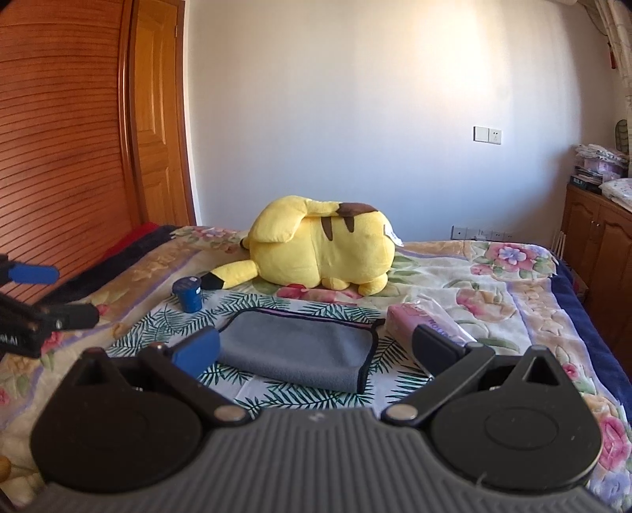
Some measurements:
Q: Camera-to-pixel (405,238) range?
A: 1684 millimetres.
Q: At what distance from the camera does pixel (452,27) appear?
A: 1094 millimetres.
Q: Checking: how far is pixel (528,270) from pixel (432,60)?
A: 1210 millimetres.
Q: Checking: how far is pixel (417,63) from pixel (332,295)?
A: 1364 millimetres.
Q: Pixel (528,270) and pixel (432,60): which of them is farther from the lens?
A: Pixel (432,60).
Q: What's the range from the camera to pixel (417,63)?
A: 1252 millimetres.
